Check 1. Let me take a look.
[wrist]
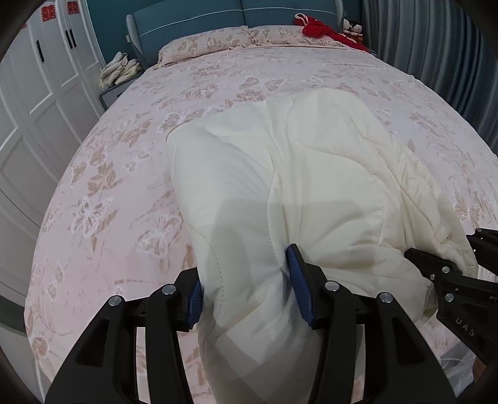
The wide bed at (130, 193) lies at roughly 0.290 m from the camera.
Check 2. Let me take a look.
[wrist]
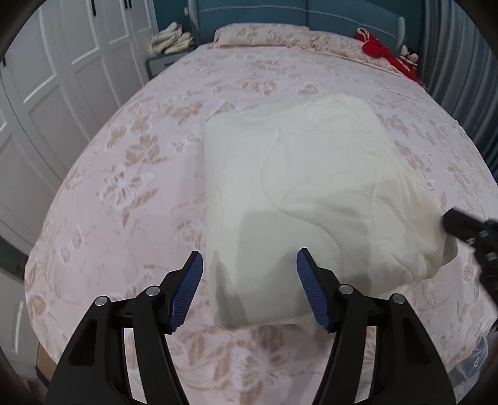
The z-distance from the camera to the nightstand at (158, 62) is 1.214 m.
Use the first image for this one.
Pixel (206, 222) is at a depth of 0.105 m.
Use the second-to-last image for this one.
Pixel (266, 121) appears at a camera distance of 0.168 m.
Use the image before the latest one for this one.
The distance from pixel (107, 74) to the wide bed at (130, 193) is 1.725 m.
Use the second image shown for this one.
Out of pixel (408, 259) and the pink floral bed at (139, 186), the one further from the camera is the pink floral bed at (139, 186).
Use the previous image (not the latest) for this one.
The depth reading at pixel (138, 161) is 0.340 m.
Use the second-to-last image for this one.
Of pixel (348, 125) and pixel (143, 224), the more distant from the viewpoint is pixel (143, 224).
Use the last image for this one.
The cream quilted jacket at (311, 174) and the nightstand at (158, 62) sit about 1.809 m from each other.
